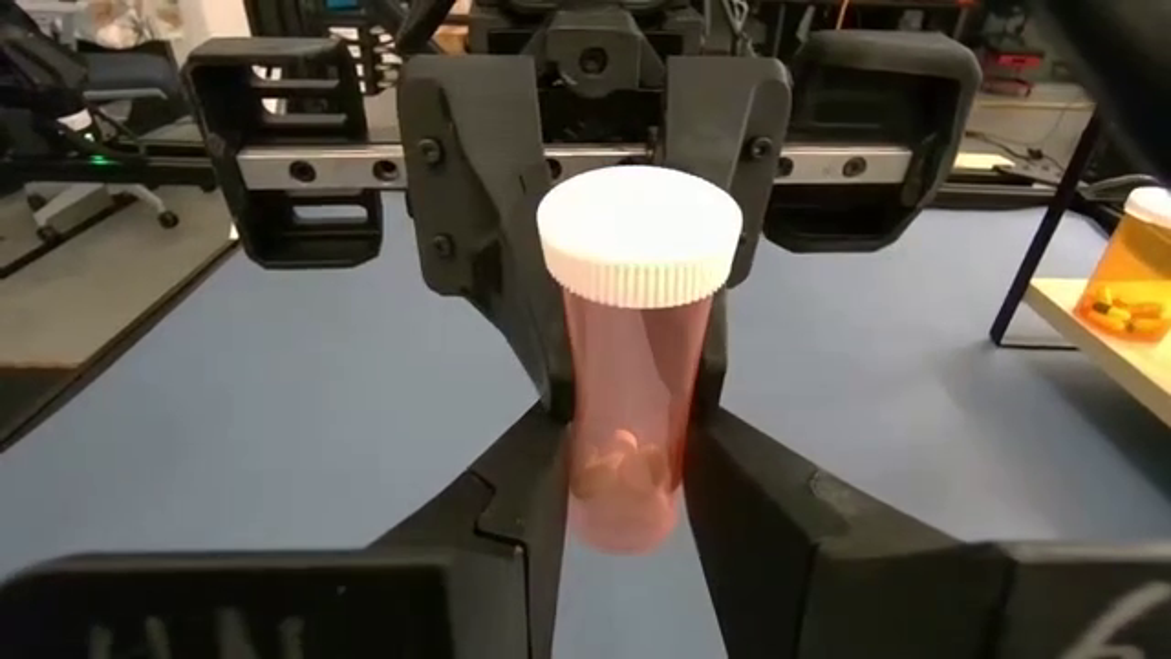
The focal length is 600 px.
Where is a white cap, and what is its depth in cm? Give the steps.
Location: (641, 226)
Edge pixels: (539, 229), (736, 245)
Size in the image = √((736 - 539)² + (245 - 229)²) = 198 px
Actual size ≈ 2.5 cm
Depth = focal length × actual size / size in the image = 600 × 2.5 / 198 = 7.6 cm
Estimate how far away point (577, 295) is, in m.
0.078
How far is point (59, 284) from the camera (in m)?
2.022
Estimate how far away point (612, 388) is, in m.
0.086
